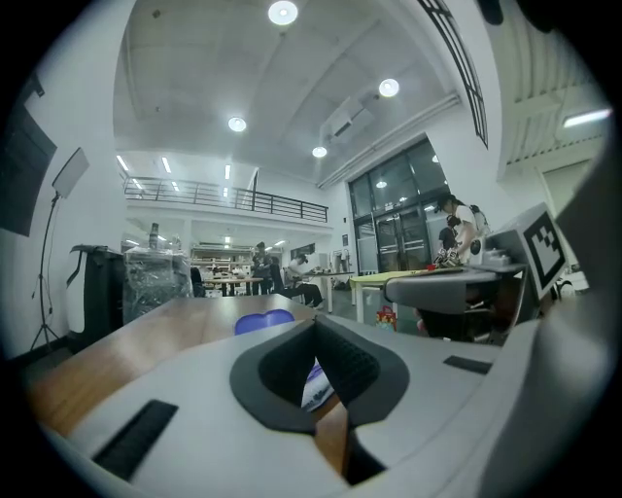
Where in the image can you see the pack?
(316, 384)

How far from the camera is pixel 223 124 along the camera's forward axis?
12.388ft

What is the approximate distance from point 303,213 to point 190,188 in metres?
4.262

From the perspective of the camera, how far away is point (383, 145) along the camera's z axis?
4156 mm

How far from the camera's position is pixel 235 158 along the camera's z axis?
4.669 m

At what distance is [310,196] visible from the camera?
643.2cm

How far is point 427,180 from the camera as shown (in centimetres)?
354.7

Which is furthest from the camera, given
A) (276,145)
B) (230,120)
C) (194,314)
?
(276,145)

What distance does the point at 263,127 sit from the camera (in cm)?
434.5

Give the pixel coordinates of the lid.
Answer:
[264, 322]

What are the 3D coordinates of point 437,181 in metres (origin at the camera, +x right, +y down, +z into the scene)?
(3.596, -1.861, 3.278)

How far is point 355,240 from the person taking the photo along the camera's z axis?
5613 millimetres

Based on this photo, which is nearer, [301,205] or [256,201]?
[256,201]

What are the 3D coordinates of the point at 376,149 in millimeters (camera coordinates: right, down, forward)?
(2207, -3363, 4340)

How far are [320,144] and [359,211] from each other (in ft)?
10.410

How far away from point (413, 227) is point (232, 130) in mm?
7061

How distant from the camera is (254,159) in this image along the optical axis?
5.033m

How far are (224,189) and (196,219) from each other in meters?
1.677

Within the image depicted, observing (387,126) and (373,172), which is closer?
(387,126)
